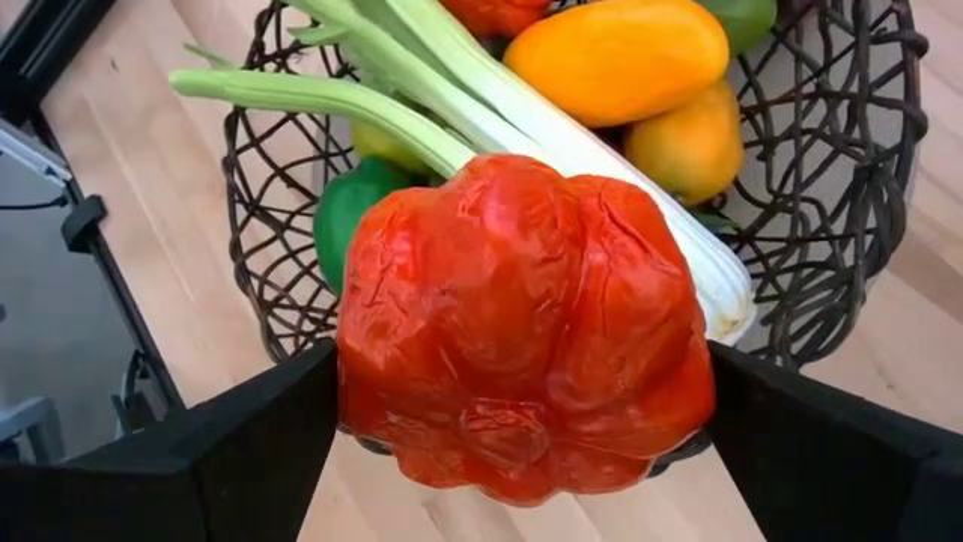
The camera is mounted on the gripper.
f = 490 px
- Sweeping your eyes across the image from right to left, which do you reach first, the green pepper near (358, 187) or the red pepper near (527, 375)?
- the red pepper
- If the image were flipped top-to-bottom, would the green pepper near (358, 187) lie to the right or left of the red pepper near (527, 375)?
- left
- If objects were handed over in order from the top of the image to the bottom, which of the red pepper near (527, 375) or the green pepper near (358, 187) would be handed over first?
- the green pepper
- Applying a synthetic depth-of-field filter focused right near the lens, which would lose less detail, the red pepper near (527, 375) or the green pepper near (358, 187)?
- the red pepper
